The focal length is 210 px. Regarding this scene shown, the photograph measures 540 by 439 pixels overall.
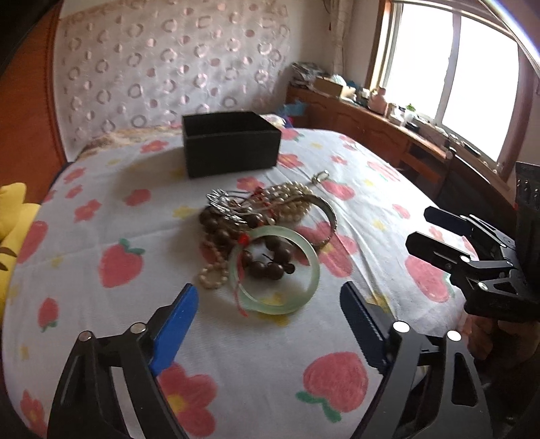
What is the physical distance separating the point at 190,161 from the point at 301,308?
0.674ft

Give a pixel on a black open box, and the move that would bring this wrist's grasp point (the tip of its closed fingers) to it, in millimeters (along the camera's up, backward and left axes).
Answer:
[231, 144], offset (140, -108, 47)

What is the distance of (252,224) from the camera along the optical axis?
0.18m

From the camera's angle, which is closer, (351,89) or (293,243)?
(293,243)

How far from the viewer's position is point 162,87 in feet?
4.60

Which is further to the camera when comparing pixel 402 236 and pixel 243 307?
pixel 402 236

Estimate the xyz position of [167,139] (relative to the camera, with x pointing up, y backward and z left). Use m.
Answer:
(0.178, -0.345, 0.201)

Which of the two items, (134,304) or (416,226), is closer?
(134,304)

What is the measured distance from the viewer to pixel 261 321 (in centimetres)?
13.7

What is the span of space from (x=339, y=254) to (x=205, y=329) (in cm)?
13.7

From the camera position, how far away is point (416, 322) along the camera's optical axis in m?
0.14

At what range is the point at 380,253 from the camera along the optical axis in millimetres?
199

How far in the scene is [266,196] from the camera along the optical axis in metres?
0.22

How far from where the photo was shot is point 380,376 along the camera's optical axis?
0.11 m

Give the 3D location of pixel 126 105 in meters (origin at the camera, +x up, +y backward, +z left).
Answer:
(1.158, -1.335, 1.341)

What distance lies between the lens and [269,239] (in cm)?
17.3

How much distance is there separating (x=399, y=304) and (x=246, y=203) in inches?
7.26

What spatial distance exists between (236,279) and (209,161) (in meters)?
0.16

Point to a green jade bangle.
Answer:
[274, 270]
